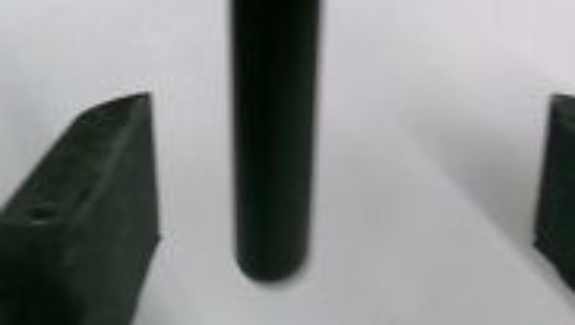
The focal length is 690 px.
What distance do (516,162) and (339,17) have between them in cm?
11.2

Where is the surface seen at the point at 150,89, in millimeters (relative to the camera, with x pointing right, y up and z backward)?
(-58, 31, -290)

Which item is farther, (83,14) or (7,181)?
(83,14)

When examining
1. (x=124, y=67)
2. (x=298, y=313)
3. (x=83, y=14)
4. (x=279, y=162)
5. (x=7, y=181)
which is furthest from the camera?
(x=83, y=14)

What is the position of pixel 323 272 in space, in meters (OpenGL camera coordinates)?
(0.012, -0.037, -0.239)

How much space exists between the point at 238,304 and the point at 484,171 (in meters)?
0.115

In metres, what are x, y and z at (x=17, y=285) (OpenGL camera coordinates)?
(-0.026, -0.012, -0.068)

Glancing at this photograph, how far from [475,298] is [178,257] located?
0.335 feet

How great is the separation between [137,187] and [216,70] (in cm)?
21.9

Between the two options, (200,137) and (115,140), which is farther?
(200,137)

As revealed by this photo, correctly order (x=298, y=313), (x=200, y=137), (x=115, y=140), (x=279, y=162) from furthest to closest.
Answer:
1. (x=200, y=137)
2. (x=298, y=313)
3. (x=279, y=162)
4. (x=115, y=140)

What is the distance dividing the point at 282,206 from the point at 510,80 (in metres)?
0.219

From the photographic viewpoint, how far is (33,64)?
0.293 meters

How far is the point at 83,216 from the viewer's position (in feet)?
0.231

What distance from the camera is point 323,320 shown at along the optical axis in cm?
22.8

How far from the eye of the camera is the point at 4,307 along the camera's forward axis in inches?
2.63

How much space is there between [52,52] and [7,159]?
63 mm

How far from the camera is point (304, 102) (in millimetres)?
118

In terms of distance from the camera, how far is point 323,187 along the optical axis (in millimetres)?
264

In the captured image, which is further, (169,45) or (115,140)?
(169,45)

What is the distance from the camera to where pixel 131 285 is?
86mm

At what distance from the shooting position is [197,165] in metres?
0.265

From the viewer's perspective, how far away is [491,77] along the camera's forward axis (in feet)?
1.038
